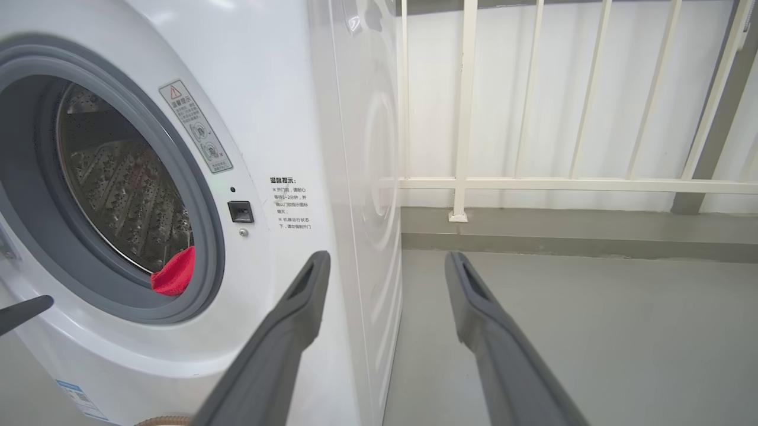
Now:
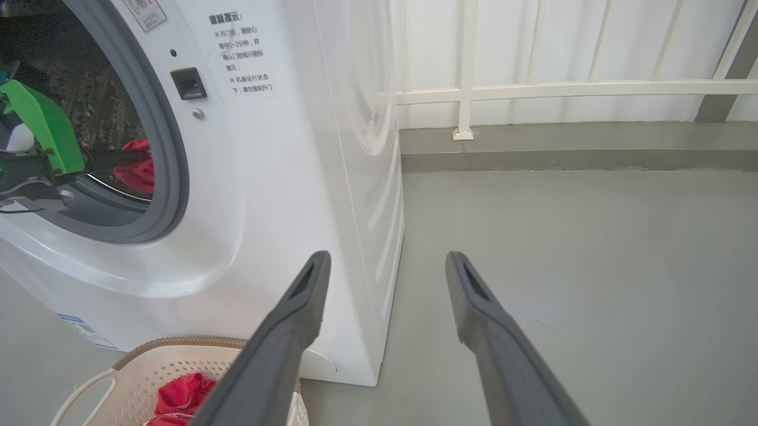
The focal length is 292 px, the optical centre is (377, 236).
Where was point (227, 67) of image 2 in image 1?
[278, 211]
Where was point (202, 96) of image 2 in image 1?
[250, 221]
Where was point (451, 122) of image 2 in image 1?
[447, 203]
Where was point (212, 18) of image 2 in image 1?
[272, 179]
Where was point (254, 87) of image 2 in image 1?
[297, 225]
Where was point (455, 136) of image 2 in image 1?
[450, 218]
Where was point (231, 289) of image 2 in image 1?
hidden
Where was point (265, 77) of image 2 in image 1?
[307, 220]
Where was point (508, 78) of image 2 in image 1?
[498, 170]
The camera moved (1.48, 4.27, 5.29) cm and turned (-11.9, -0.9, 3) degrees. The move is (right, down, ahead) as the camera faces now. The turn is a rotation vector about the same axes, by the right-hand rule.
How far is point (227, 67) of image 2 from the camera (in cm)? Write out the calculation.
Same point in image 1: (278, 211)
Lens distortion: small
Corrected for the turn = (278, 211) rotated by (11.9, 0.9, -3) degrees = (277, 154)
Shift in y = 154 - 67 = 87 px
Pixels from centre = 154 - 236 = -82 px
Depth = (focal length × move down - pixels from centre × move ahead) / shift = (292 × 4.27 - (-82) × 5.29) / 87 = (1246.84 - (-433.78)) / 87 = 1680.62 / 87 = 19.3 cm
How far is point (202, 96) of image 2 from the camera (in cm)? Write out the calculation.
Same point in image 1: (250, 221)
Lens distortion: small
Corrected for the turn = (250, 221) rotated by (11.9, 0.9, -3) degrees = (249, 166)
Shift in y = 166 - 96 = 70 px
Pixels from centre = 166 - 236 = -70 px
Depth = (focal length × move down - pixels from centre × move ahead) / shift = (292 × 4.27 - (-70) × 5.29) / 70 = (1246.84 - (-370.3)) / 70 = 1617.14 / 70 = 23.1 cm
